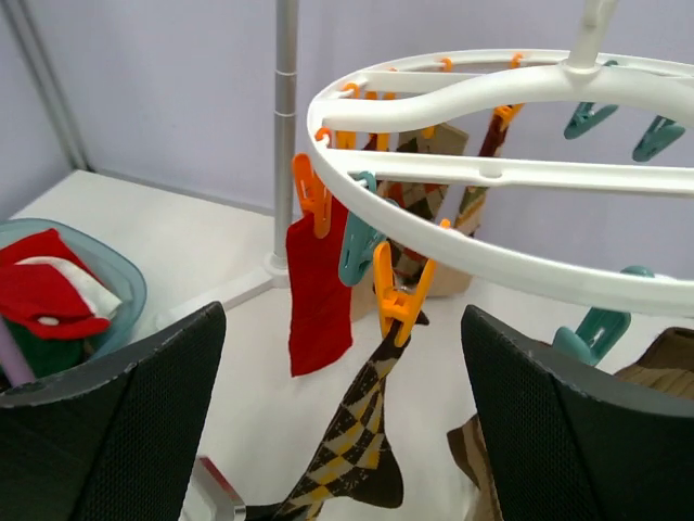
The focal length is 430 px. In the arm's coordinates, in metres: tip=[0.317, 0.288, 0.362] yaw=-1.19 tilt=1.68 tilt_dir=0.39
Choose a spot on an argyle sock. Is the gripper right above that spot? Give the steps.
Argyle sock: pixel (352, 466)
Where the gripper would land: (327, 485)
Error right in the image: about 0.016 m
Error up in the image: about 0.012 m
Image right, in the arm's axes = (cos(yaw), sin(yaw)) = (cos(-1.19), sin(-1.19)) = (0.372, -0.928)
Image up, in the arm's axes = (-sin(yaw), cos(yaw)) = (0.928, 0.372)
Move = error right * image right + error up * image up = 0.016 * (0.372, -0.928) + 0.012 * (0.928, 0.372) = (0.017, -0.010) m
New position = tip + move = (0.317, 0.288) + (0.017, -0.010) = (0.334, 0.278) m
Length of the move = sqrt(0.017^2 + (-0.010)^2) = 0.01972 m
Lined up (within 0.02 m)? 0.01972 < 0.02, so yes
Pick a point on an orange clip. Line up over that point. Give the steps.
Orange clip: pixel (401, 306)
Where the gripper would land: (327, 485)
Error right in the image: about 0.031 m
Error up in the image: about 0.039 m
Image right, in the arm's axes = (cos(yaw), sin(yaw)) = (cos(-1.19), sin(-1.19)) = (0.372, -0.928)
Image up, in the arm's axes = (-sin(yaw), cos(yaw)) = (0.928, 0.372)
Move = error right * image right + error up * image up = 0.031 * (0.372, -0.928) + 0.039 * (0.928, 0.372) = (0.048, -0.014) m
New position = tip + move = (0.317, 0.288) + (0.048, -0.014) = (0.365, 0.274) m
Length of the move = sqrt(0.048^2 + (-0.014)^2) = 0.050 m
Lined up before the move (within 0.02 m)? 0.050 >= 0.02, so no
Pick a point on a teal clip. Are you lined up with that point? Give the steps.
Teal clip: pixel (603, 326)
Where the gripper would land: (327, 485)
Error right in the image: about 0.117 m
Error up in the image: about 0.020 m
Image right, in the arm's axes = (cos(yaw), sin(yaw)) = (cos(-1.19), sin(-1.19)) = (0.372, -0.928)
Image up, in the arm's axes = (-sin(yaw), cos(yaw)) = (0.928, 0.372)
Move = error right * image right + error up * image up = 0.117 * (0.372, -0.928) + 0.020 * (0.928, 0.372) = (0.062, -0.101) m
New position = tip + move = (0.317, 0.288) + (0.062, -0.101) = (0.379, 0.187) m
Length of the move = sqrt(0.062^2 + (-0.101)^2) = 0.119 m
Lined up (within 0.02 m)? 0.119 >= 0.02, so no
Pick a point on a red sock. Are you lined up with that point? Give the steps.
Red sock: pixel (321, 326)
Where the gripper would land: (327, 485)
Error right in the image: about -0.012 m
Error up in the image: about 0.146 m
Image right, in the arm's axes = (cos(yaw), sin(yaw)) = (cos(-1.19), sin(-1.19)) = (0.372, -0.928)
Image up, in the arm's axes = (-sin(yaw), cos(yaw)) = (0.928, 0.372)
Move = error right * image right + error up * image up = -0.012 * (0.372, -0.928) + 0.146 * (0.928, 0.372) = (0.131, 0.065) m
New position = tip + move = (0.317, 0.288) + (0.131, 0.065) = (0.448, 0.353) m
Length of the move = sqrt(0.131^2 + 0.065^2) = 0.146 m
Lined up (within 0.02 m)? 0.146 >= 0.02, so no
